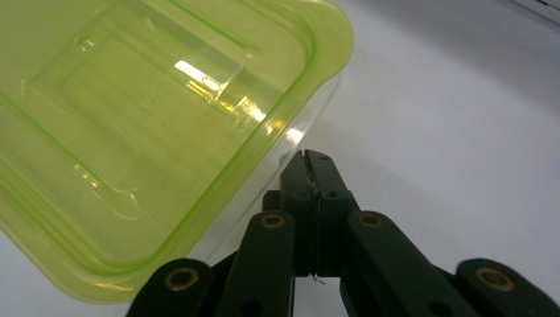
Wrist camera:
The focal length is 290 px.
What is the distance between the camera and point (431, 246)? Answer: Roughly 121 millimetres from the viewpoint.
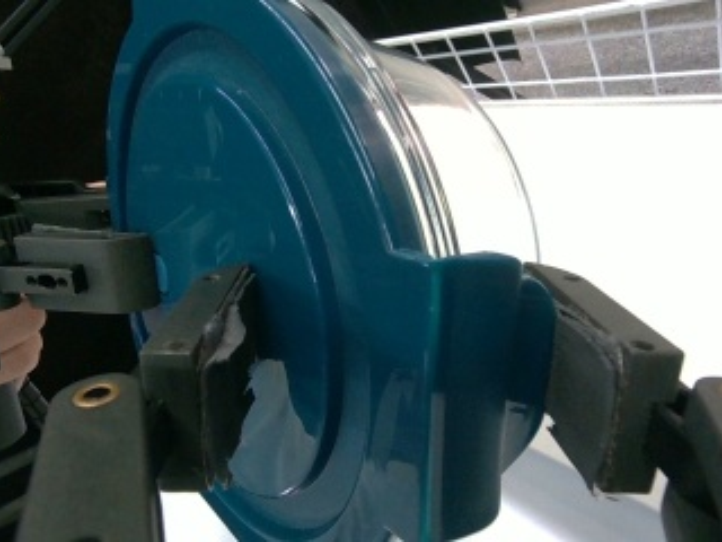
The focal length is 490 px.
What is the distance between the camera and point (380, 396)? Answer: Roughly 74 millimetres from the viewpoint.
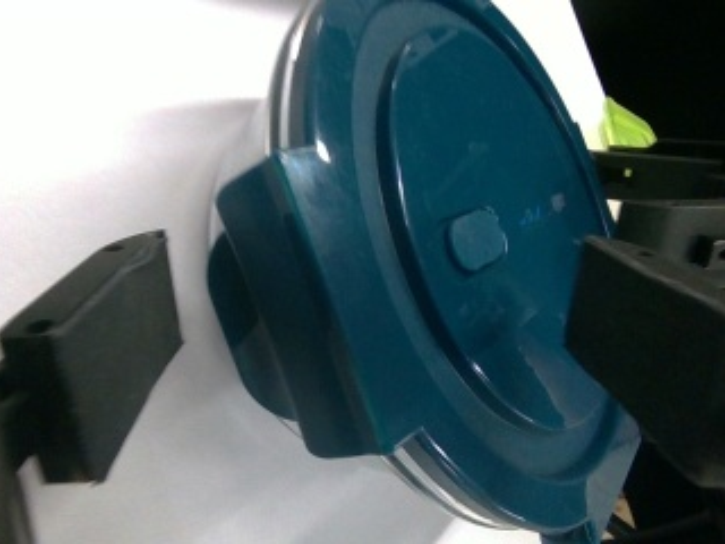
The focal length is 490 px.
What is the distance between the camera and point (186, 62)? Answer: Roughly 150 millimetres from the viewpoint.
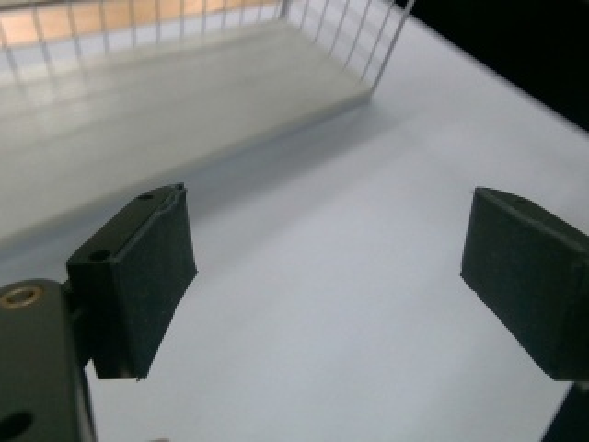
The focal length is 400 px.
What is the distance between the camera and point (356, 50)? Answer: Roughly 495 millimetres from the viewpoint.
